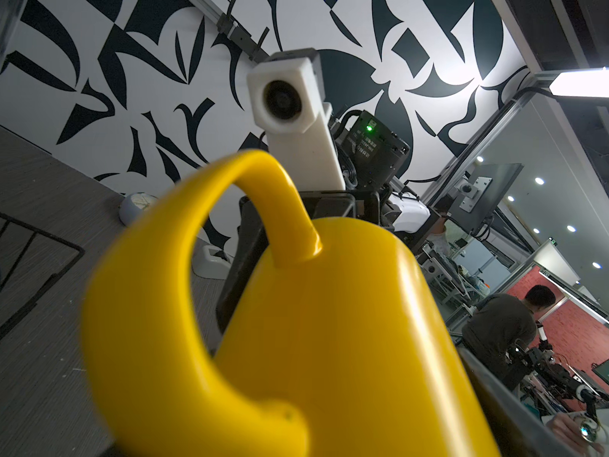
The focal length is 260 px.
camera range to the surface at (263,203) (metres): 0.075
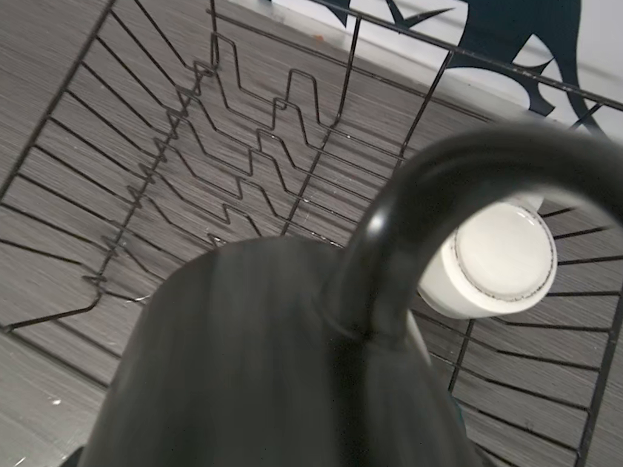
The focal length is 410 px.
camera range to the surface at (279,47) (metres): 0.465
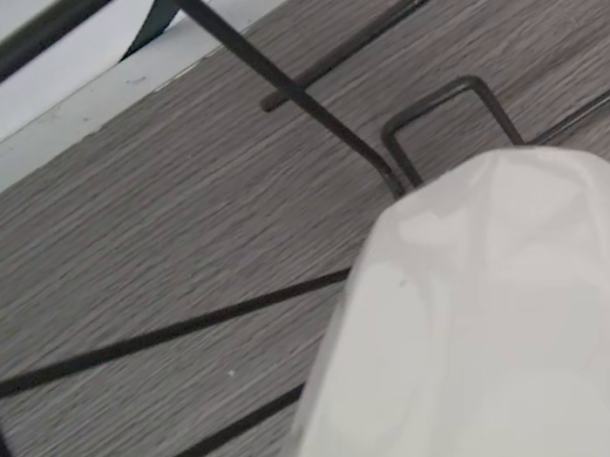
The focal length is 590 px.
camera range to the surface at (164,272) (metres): 0.262
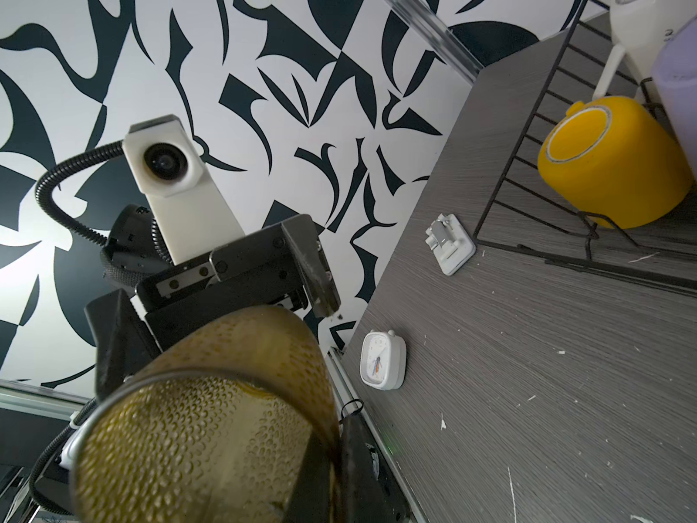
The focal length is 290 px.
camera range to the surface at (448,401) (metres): 0.425
